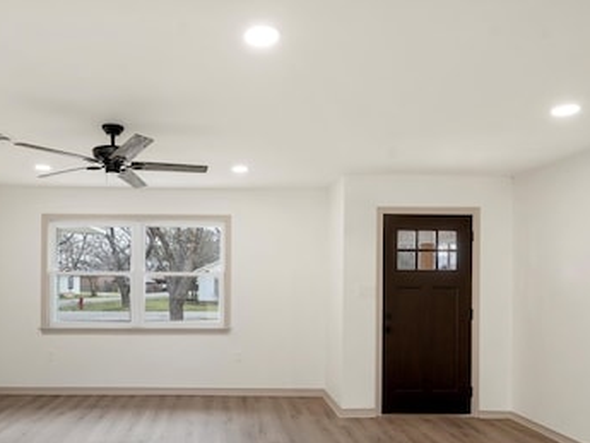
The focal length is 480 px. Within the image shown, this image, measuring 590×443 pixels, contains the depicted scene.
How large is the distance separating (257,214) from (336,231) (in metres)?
0.98

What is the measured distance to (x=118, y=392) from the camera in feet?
17.5

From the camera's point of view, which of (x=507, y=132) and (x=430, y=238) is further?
(x=430, y=238)

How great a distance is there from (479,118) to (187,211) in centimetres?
337

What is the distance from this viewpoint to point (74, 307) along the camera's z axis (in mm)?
5522

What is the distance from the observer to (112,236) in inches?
224

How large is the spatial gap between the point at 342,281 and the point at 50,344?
3.53 meters

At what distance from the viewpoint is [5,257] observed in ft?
17.5

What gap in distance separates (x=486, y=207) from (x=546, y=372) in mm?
1729

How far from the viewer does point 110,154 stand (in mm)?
3201

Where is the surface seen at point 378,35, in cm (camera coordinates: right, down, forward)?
(35, -81, 231)

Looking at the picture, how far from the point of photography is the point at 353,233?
515cm

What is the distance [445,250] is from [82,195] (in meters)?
4.18

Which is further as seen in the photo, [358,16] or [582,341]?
[582,341]

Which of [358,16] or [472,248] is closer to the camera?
[358,16]

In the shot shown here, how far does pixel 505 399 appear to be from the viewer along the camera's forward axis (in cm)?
521

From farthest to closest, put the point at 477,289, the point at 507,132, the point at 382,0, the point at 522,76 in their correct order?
the point at 477,289, the point at 507,132, the point at 522,76, the point at 382,0

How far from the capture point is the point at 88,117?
10.4 feet

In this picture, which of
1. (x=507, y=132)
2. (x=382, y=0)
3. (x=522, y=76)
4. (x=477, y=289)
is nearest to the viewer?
(x=382, y=0)

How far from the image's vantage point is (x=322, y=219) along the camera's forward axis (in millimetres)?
5916

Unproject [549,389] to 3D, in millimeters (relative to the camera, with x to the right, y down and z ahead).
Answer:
(2325, 1582, 4666)

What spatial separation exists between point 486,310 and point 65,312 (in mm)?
4806

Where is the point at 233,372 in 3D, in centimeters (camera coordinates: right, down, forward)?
(-75, 183, 557)
